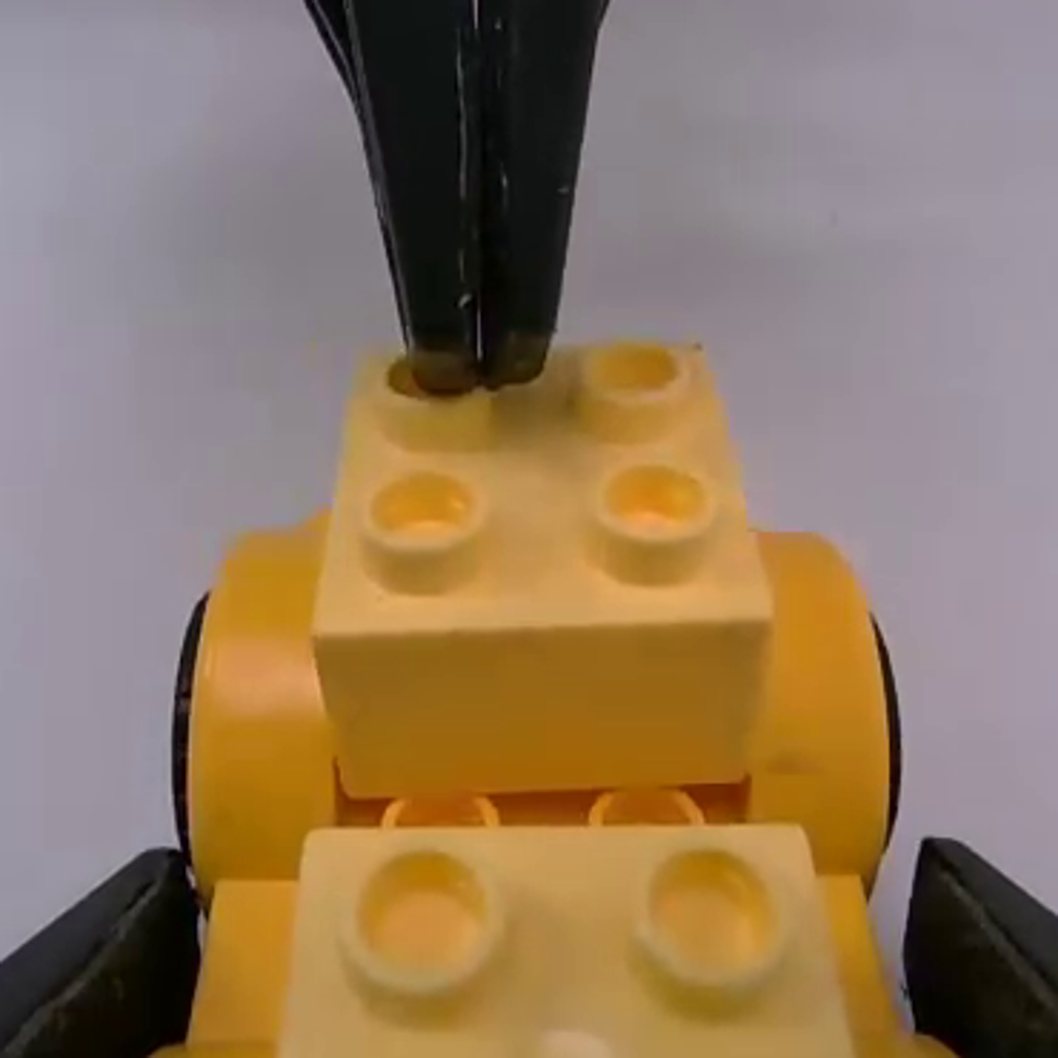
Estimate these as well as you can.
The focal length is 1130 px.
Question: How wide is the block, for grasping purposes? Roughly is fine.
Answer: 32 millimeters

Question: what depth is the block at
Roughly is fine.
Answer: 79 millimeters

